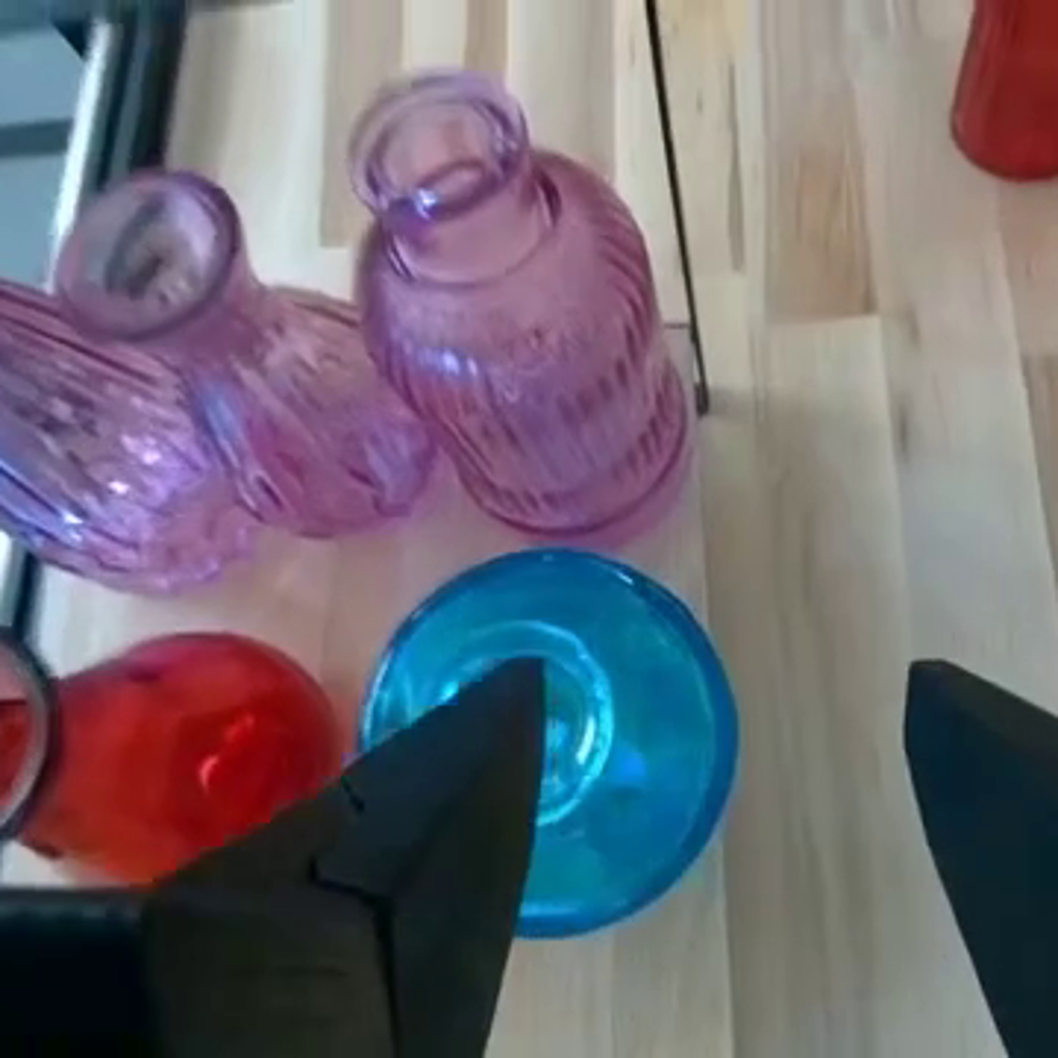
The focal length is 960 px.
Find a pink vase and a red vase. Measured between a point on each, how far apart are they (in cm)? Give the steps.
Pink vase: at (506, 277), depth ≈ 16.9 cm
Red vase: at (1053, 48), depth ≈ 27.8 cm
Difference across the image ≈ 17.4 cm
Depth difference = 27.8 - 16.9 = 10.9 cm
Distance = sqrt(difference across the image^2 + depth difference^2) = sqrt(17.4^2 + 10.9^2) = 20.5 cm
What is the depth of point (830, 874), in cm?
27.1
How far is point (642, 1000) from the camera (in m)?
0.23
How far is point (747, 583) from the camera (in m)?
0.30
